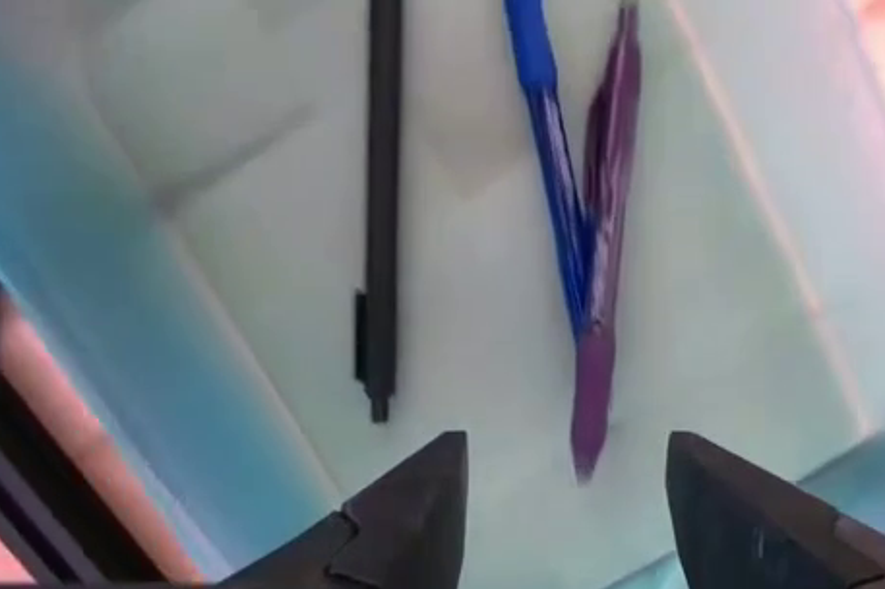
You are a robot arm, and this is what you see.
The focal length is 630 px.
1. If you had to nudge the black pen at [382, 194] out of the gripper's reach, which direction, right or left, in the camera frame would you nudge it?
left
2. If this image were projected onto a thin translucent screen, which side of the black pen at [382, 194] would the blue pen at [547, 157] seem to be on, left or right, to someone standing beside the projector?
right
